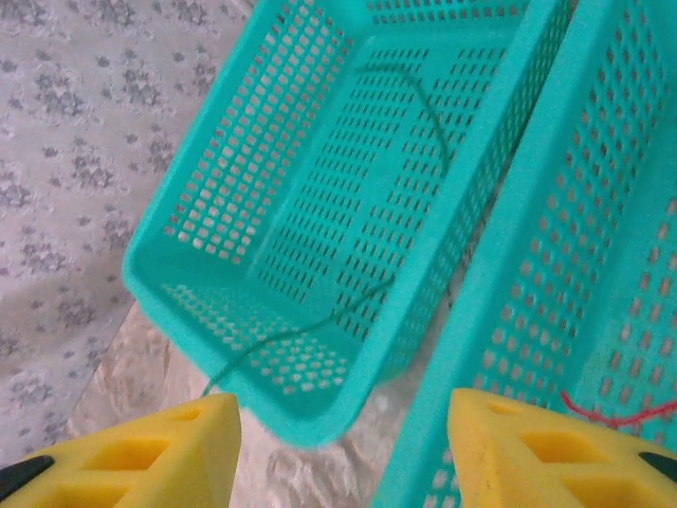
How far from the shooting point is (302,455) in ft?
1.010

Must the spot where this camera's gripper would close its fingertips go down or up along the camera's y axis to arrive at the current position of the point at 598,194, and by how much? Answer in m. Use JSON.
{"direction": "up", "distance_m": 0.066}

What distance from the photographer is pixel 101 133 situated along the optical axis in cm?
47.7

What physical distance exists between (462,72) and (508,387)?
0.854 feet

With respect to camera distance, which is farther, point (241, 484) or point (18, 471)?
point (241, 484)

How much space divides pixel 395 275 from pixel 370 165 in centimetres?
10.7

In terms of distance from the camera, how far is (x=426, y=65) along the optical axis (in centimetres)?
36.2

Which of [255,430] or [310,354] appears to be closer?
[310,354]

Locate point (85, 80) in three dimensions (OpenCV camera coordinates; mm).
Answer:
(-279, -190, 448)

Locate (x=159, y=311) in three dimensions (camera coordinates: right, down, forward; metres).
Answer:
(-0.127, 0.040, 0.289)

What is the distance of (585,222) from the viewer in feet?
0.684

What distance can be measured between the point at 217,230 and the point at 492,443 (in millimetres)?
341

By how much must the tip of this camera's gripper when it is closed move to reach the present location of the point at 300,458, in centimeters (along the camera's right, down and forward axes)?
(-3.0, 11.7, 21.4)

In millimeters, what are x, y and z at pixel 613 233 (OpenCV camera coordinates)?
(154, -12, 231)

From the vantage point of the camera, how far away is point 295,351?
276mm

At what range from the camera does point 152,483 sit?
0.058 meters

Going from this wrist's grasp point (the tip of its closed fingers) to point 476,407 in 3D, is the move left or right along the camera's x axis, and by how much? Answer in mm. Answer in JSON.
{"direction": "right", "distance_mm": 25}

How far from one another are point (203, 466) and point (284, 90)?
36.6cm

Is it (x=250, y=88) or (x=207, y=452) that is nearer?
(x=207, y=452)

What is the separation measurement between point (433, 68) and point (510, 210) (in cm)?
23.5

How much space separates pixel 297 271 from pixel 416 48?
0.756ft

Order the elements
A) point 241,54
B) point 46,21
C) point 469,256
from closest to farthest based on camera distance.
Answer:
point 469,256
point 241,54
point 46,21

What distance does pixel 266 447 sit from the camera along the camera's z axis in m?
0.328

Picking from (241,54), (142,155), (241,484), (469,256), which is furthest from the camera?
(142,155)

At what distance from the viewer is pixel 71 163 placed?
467 millimetres

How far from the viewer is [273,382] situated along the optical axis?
0.741 ft

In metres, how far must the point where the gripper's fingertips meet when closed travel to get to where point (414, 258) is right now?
0.105
